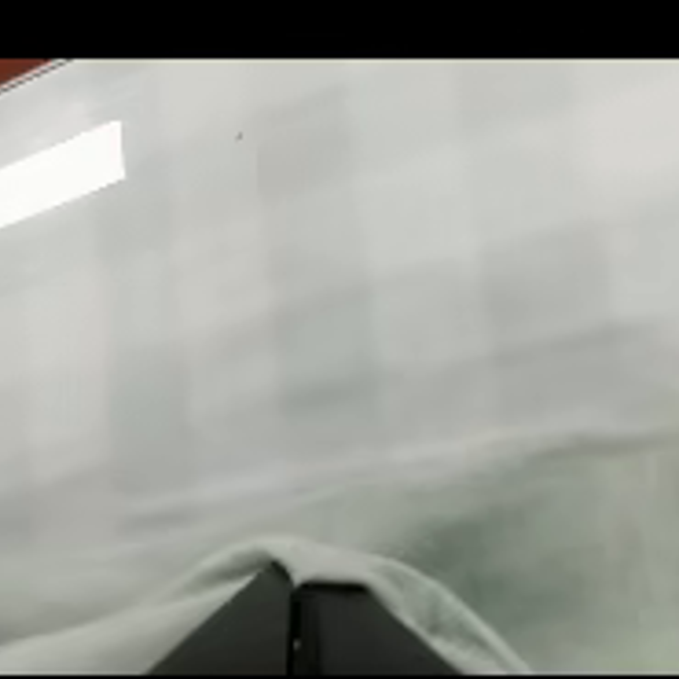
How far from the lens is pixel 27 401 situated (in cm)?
36.1

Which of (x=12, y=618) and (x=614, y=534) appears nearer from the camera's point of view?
(x=614, y=534)

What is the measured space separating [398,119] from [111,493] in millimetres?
183

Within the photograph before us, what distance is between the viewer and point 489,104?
31.0 centimetres

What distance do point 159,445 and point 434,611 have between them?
0.126m

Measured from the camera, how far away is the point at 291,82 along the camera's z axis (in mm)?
346

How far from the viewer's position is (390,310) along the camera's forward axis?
30.5cm

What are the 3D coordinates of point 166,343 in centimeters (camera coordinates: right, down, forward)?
(-7.0, 0.1, 33.9)

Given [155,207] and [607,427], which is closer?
[607,427]

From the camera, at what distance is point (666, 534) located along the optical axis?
254 millimetres

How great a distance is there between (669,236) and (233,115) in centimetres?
17.7

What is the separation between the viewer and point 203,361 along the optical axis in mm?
330

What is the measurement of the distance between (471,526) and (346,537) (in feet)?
0.144

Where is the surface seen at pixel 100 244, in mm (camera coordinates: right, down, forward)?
(-103, -41, 364)

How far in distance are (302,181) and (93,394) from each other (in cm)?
12.3

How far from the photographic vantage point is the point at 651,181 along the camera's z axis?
28.2 centimetres

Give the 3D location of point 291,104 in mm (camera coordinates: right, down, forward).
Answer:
(-19, -93, 343)

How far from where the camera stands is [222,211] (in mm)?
344

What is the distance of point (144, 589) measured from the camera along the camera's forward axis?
0.316 metres

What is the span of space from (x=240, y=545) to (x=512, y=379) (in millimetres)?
115
